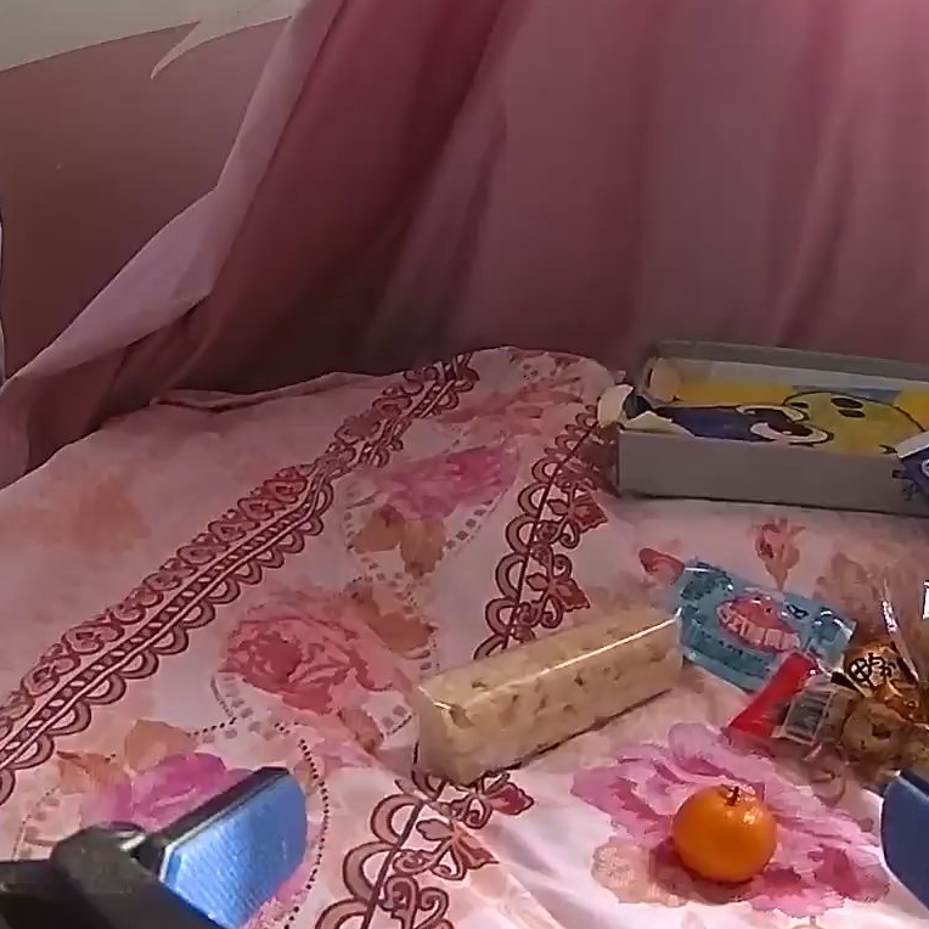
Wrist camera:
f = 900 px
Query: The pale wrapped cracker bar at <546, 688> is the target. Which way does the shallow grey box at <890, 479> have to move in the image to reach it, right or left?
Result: Left
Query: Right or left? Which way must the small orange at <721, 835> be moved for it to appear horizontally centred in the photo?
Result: Left
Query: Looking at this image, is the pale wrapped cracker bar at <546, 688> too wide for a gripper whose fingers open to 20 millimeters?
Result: Yes
